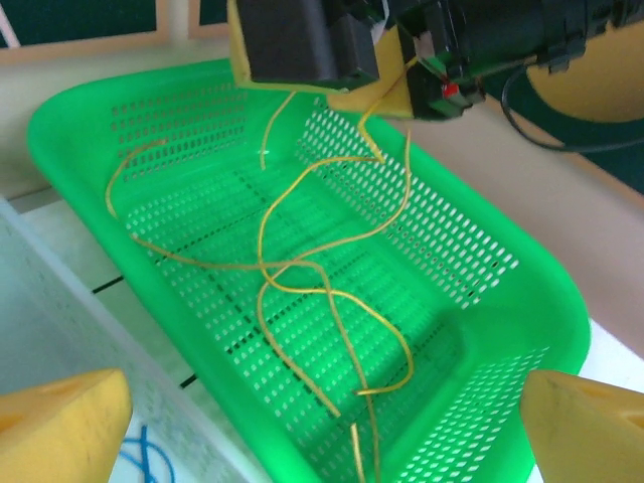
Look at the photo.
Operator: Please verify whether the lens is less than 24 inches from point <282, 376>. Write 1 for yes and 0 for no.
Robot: 1
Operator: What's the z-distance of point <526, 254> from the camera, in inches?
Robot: 12.4 inches
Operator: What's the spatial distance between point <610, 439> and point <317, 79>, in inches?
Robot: 5.2 inches
